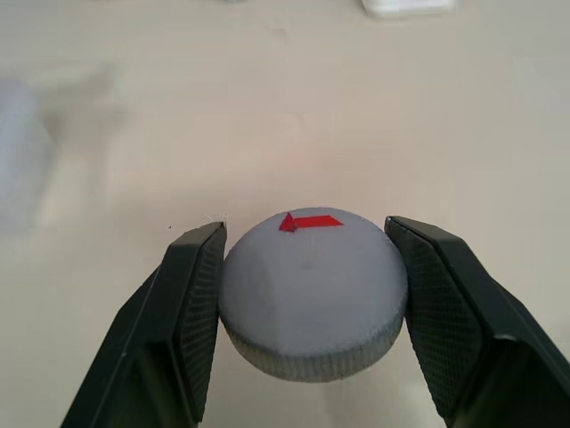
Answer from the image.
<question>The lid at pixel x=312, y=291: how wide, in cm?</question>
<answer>4.4 cm</answer>
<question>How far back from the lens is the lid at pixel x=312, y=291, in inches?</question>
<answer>3.0 in</answer>
